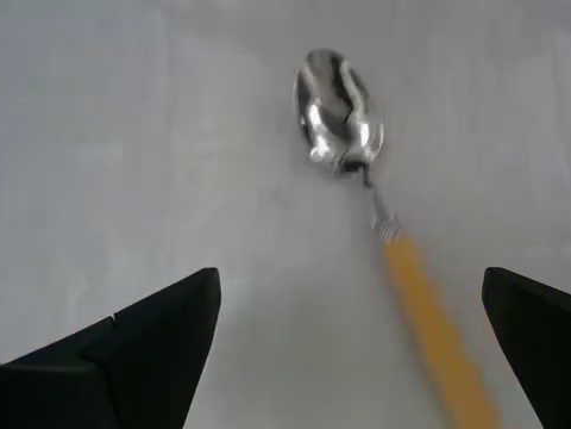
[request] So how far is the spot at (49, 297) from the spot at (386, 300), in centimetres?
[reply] about 17.6 cm
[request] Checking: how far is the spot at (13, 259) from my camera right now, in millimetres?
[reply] about 216 mm
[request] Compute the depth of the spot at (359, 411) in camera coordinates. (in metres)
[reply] about 0.185 m
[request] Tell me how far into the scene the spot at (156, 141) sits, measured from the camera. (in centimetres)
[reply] about 22.5 cm
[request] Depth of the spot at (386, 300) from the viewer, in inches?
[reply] about 7.7 in
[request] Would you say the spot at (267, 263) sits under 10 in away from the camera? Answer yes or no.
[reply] yes
